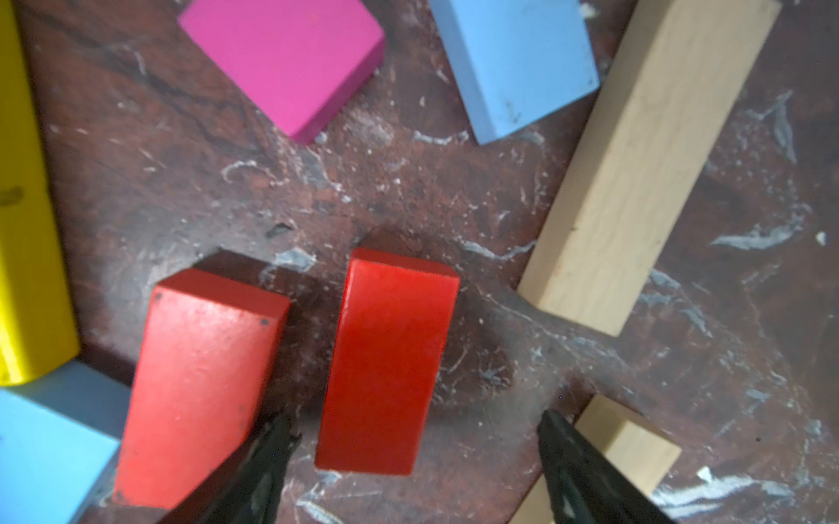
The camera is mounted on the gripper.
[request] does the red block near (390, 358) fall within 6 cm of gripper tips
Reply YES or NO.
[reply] YES
